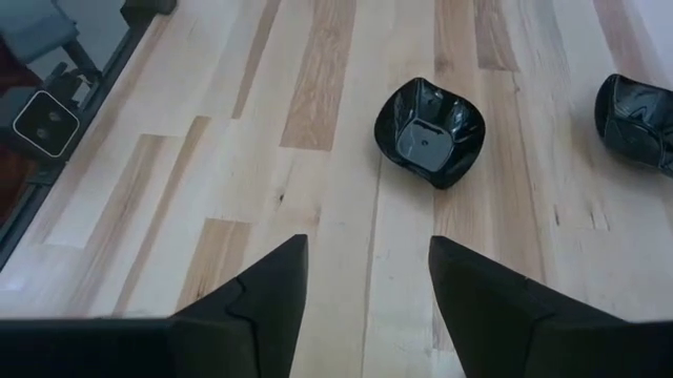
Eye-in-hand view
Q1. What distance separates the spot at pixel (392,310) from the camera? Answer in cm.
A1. It's about 23.5 centimetres away.

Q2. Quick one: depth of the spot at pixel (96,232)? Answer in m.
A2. About 0.270 metres.

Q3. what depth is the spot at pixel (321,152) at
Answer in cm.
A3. Approximately 29.9 centimetres.

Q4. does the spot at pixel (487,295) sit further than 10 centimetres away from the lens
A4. no

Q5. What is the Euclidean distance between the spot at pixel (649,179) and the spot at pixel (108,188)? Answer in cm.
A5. It's about 44.7 centimetres.

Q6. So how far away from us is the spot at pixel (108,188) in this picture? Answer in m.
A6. The spot at pixel (108,188) sits about 0.289 metres away.

